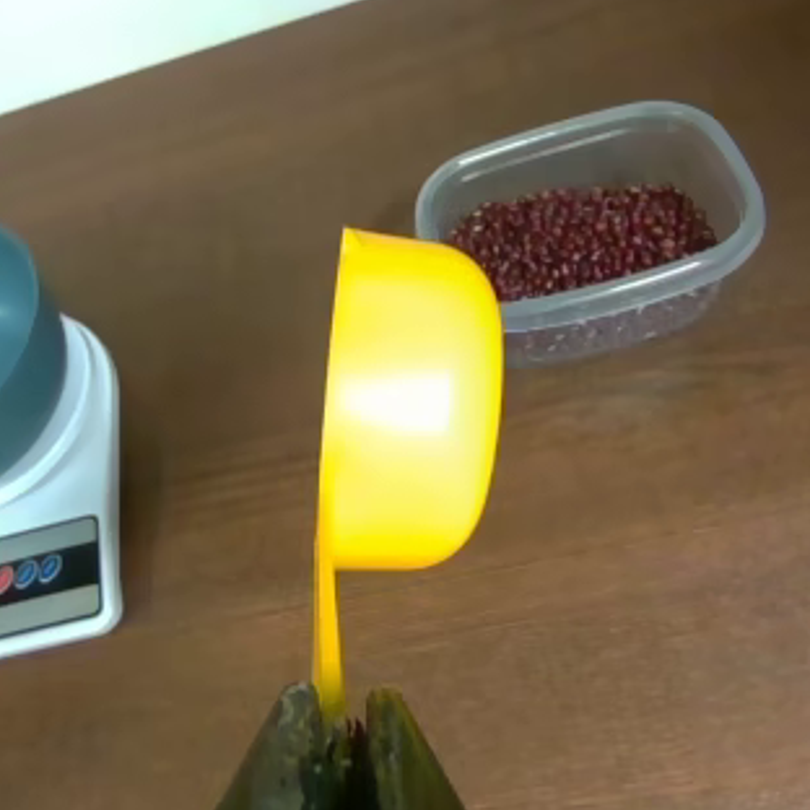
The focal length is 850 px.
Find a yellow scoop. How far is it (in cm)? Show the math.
Pixel: (416, 364)
Endpoints: (321, 472), (486, 487)
Span in the image = sqrt((486 - 321)^2 + (487 - 472)^2) = 166 px
Physical span ≈ 2.6 cm
Depth = focal length * physical span / span in the image = 850 * 2.6 / 166 = 13.3 cm
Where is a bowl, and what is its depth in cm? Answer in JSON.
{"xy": [647, 144], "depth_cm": 44.5}
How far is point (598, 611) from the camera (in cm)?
38.7
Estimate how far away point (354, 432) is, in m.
0.125
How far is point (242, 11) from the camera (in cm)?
67.3
